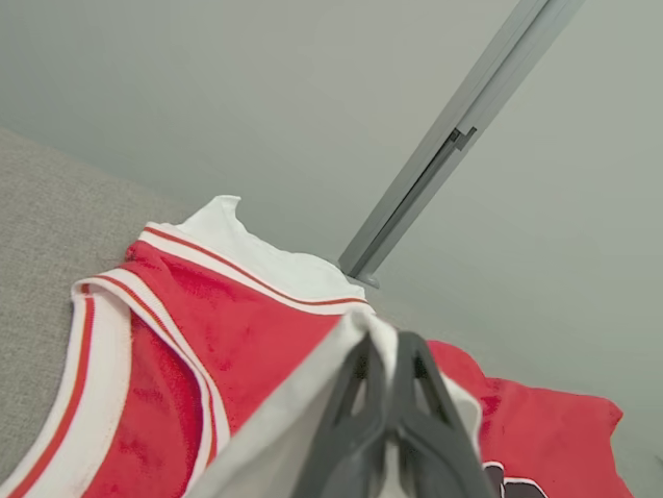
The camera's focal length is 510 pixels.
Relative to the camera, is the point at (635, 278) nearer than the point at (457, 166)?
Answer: No
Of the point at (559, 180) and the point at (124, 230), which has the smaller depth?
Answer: point at (124, 230)
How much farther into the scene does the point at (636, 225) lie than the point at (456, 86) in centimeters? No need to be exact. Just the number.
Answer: 14
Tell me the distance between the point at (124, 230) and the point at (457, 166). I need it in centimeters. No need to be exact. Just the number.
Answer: 49
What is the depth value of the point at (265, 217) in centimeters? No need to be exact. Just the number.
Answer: 70
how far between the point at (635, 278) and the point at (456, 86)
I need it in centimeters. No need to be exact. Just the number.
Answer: 49
